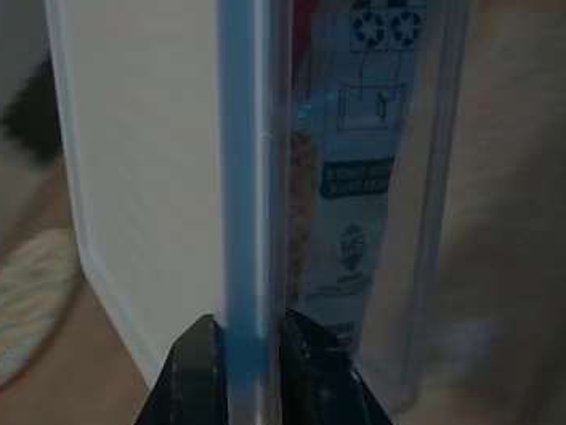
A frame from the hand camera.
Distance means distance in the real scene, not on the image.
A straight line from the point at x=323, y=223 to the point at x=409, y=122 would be 0.9 inches long.
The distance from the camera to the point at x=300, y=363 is 3.5 inches.
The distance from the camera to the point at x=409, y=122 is 4.7 inches.
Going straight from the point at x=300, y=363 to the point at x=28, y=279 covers 25.6 inches.
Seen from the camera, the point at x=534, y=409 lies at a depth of 9.9 inches.
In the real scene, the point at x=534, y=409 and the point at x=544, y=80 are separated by 7.5 inches, point to point.
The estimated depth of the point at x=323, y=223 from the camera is 4.6 inches.
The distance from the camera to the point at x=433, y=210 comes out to 5.2 inches.
